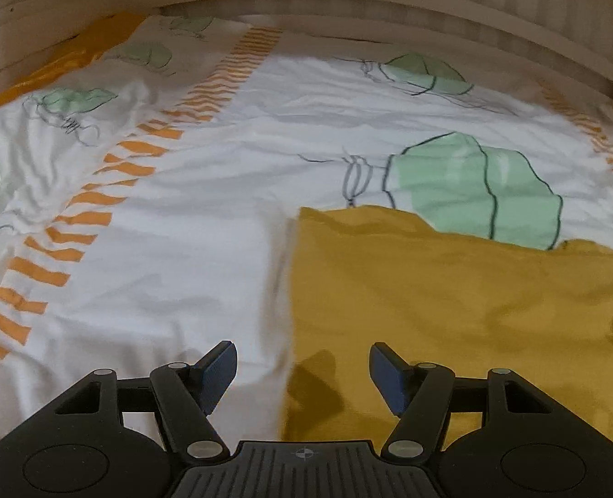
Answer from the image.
The surface at <427, 275> appears at a camera distance of 25.5 cm.
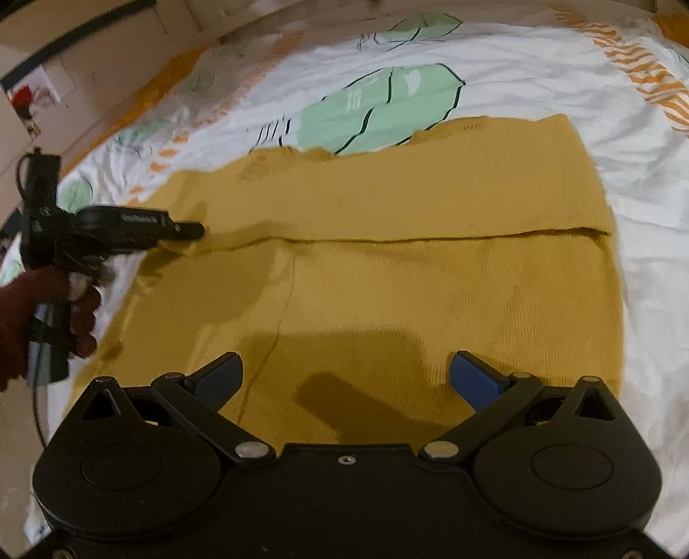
The surface at <481, 371> appears at a camera distance of 10.0 cm.
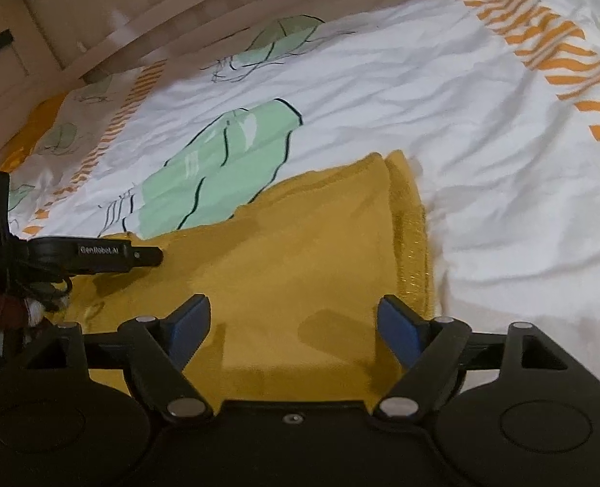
The surface at <241, 82> appears at a camera distance of 56.7 cm.
